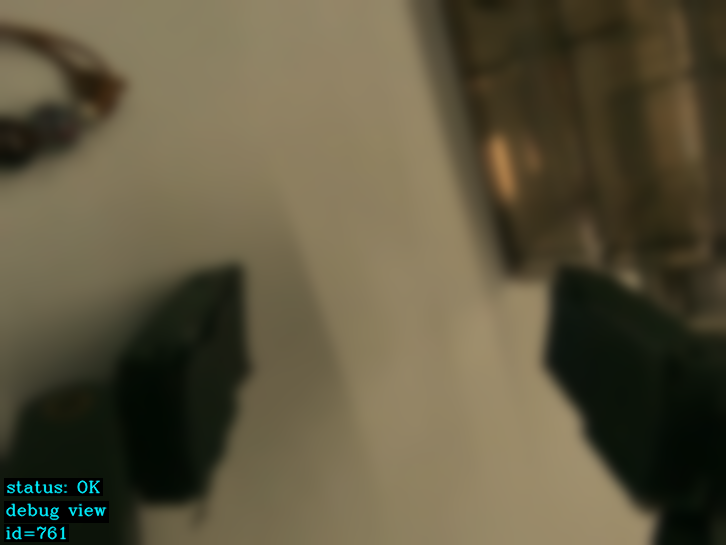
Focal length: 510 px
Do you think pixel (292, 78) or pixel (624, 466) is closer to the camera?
Pixel (624, 466)

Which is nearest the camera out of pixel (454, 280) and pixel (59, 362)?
Pixel (59, 362)

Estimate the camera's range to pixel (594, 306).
About 8.2 cm

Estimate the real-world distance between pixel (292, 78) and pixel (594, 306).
About 8.8 cm

